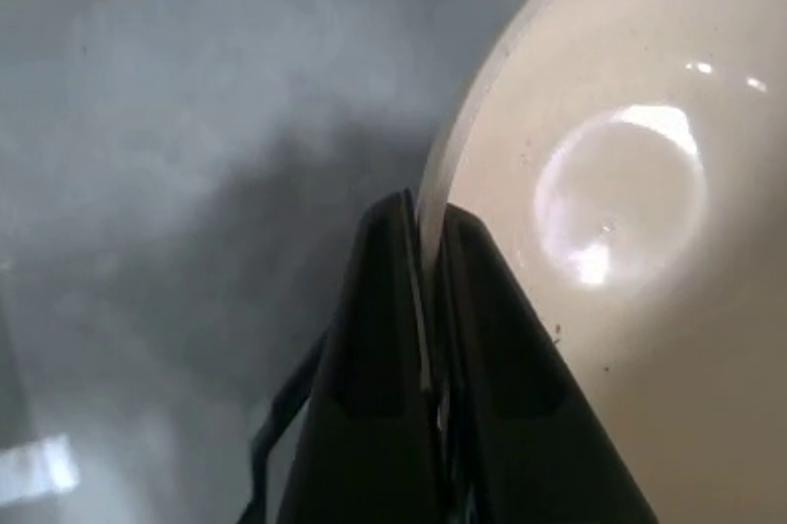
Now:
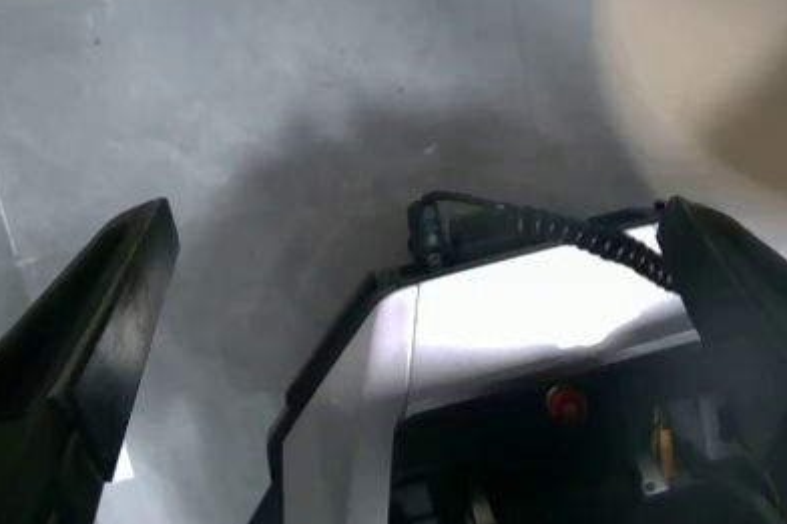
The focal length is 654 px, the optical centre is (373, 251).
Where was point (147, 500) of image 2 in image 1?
[116, 510]
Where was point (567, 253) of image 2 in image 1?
hidden
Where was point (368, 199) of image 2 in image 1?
[348, 215]
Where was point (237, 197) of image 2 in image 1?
[220, 209]
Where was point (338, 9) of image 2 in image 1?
[326, 29]
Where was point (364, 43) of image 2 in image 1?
[350, 63]
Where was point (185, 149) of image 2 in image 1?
[170, 160]
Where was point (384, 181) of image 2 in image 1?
[364, 198]
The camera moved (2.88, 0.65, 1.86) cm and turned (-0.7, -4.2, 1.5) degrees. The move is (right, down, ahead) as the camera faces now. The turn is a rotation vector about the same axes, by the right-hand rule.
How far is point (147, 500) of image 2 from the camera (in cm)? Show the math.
Match in image 1: (116, 510)
Lens distortion: small
Without the rotation = (116, 510) rotated by (0.7, 4.2, -1.5) degrees = (177, 500)
Shift in x = 177 - 147 = 30 px
Pixels from centre = 177 - 373 = -196 px
Depth = (focal length × move right - pixels from centre × move ahead) / shift = (654 × 2.88 - (-196) × 1.86) / 30 = (1883.52 - (-364.56)) / 30 = 2248.08 / 30 = 74.9 cm
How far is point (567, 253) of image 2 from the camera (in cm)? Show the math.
Match in image 1: hidden, so can't triangulate
Estimated depth ≈ 45.5 cm
